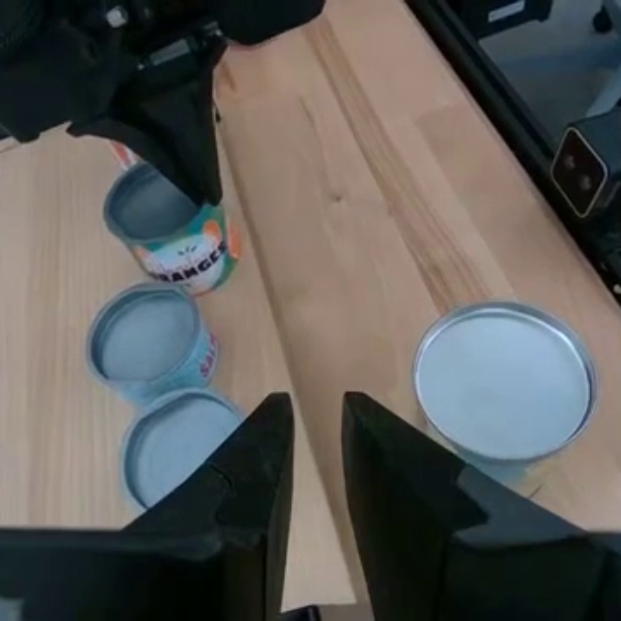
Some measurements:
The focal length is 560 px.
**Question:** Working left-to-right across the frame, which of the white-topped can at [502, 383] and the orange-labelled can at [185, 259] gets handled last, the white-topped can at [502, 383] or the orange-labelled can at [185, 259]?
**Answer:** the white-topped can

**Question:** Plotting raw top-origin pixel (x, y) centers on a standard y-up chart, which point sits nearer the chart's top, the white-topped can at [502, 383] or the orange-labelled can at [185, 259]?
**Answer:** the white-topped can

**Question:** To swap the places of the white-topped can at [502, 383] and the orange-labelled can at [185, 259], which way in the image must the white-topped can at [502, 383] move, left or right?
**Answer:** left

